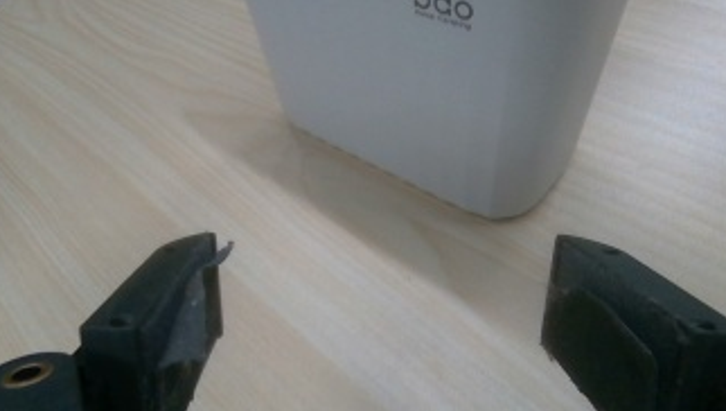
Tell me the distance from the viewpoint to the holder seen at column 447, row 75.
16.5 cm
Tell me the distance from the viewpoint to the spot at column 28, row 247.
23.4 cm
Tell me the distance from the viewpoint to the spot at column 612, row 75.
26.7 cm
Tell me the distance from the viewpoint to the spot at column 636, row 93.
25.7 cm
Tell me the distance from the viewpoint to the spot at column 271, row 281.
20.8 cm
